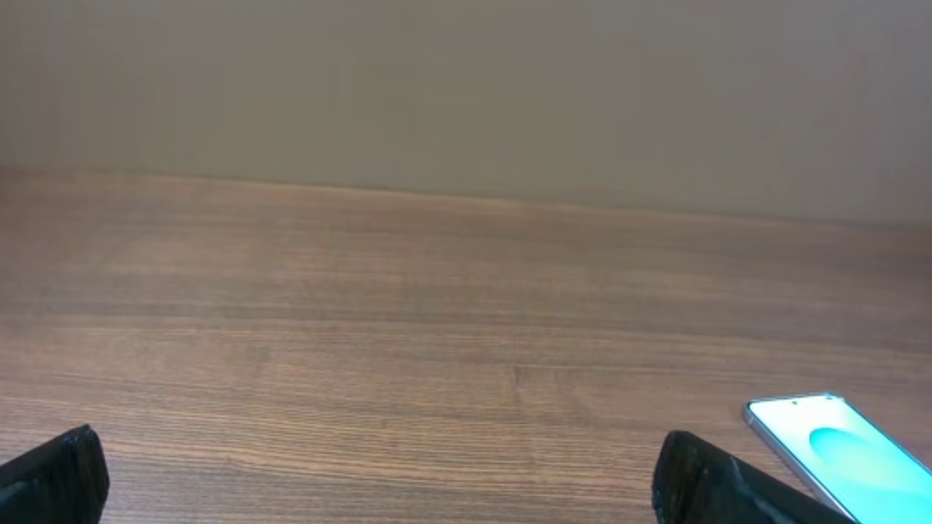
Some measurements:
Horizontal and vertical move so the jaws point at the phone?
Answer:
Right: 26.0 centimeters; down: 17.0 centimeters
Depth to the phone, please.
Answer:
30.8 centimeters
